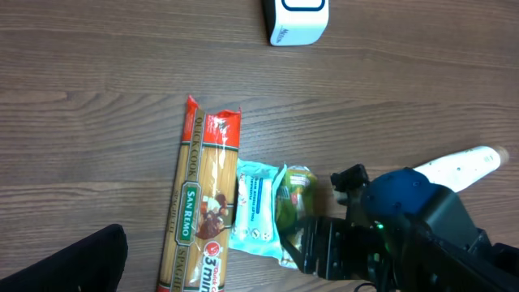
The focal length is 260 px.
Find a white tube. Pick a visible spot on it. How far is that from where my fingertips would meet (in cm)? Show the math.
Where the fingertips would meet: pixel (257, 239), depth: about 9.5 cm
White tube: pixel (455, 170), depth: about 45.6 cm
Forward = object depth - fingertip depth = 45.6 - 9.5 = 36.1 cm
Right of the fingertips: about 34.1 cm
Down from the fingertips: about 0.8 cm
Total distance = sqrt(forward^2 + right^2 + down^2) = sqrt(36.1^2 + 34.1^2 + 0.8^2) = 49.7 cm
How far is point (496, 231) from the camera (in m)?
0.505
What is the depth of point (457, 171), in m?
0.456
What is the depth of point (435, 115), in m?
0.514
